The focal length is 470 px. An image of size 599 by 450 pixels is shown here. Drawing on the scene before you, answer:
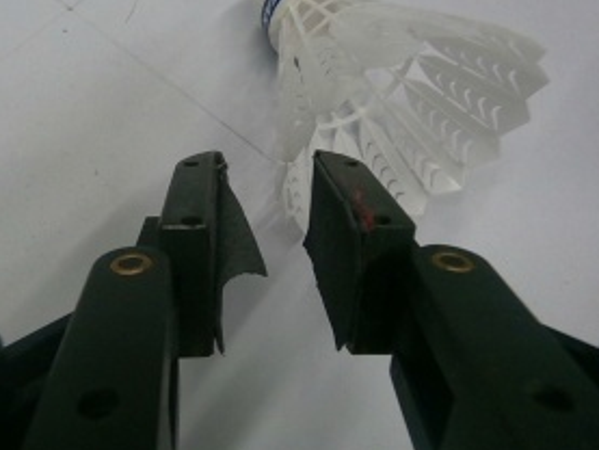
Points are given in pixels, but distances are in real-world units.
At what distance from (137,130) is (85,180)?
2.0 centimetres

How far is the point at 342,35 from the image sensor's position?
0.115 metres

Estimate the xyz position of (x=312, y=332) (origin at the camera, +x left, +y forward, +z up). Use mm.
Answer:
(-3, 122, -28)

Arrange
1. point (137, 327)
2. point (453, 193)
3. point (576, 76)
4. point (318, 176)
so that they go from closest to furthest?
1. point (137, 327)
2. point (318, 176)
3. point (453, 193)
4. point (576, 76)

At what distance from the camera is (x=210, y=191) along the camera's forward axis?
9.0 cm

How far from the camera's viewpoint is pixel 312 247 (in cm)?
10.8

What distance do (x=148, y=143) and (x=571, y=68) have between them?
0.494 feet

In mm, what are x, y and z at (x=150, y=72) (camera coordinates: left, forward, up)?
(44, 134, 45)

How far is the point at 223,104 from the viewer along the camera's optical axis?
137 mm

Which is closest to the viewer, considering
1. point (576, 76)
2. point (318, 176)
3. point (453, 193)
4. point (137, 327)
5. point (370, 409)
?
point (137, 327)

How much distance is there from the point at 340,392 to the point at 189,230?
6.5cm

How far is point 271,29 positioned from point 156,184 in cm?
5.4

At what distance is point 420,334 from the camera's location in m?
0.075

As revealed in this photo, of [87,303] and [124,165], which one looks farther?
[124,165]

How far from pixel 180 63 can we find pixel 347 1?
52 mm

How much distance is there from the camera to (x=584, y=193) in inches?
6.30

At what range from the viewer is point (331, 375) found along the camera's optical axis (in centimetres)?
12.0

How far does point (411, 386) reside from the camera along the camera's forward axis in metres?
0.077

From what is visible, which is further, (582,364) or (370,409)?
(370,409)

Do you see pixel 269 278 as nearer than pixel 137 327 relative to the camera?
No

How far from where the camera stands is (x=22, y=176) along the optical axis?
0.115 m

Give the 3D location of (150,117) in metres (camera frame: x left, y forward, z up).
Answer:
(0.043, 0.130, 0.031)
